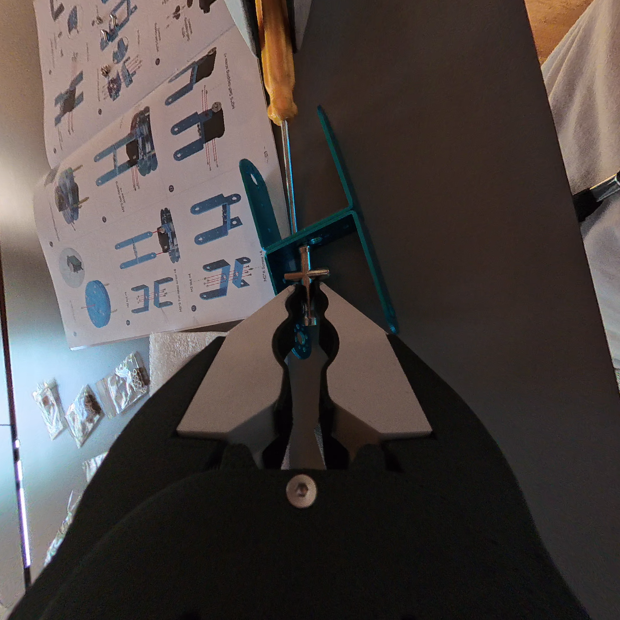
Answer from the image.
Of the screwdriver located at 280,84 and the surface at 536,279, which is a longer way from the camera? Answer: The screwdriver located at 280,84.
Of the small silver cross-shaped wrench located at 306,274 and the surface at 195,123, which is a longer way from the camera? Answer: The surface at 195,123.
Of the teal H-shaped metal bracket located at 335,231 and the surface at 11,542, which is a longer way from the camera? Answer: The surface at 11,542.
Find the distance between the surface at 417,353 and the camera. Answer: Approx. 13.9 cm.
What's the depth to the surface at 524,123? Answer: Approx. 11.8 cm.
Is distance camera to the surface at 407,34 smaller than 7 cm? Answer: Nope.
